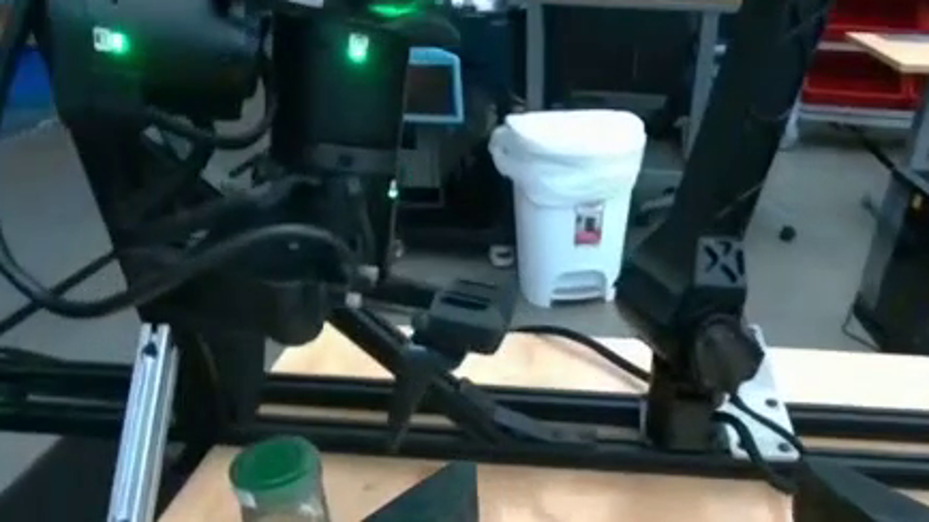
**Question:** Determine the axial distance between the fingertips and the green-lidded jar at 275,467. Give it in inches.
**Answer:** About 8.7 inches.

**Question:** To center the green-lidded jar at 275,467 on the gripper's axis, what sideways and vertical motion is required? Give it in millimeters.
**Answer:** Move 162 millimeters left and 118 millimeters down.

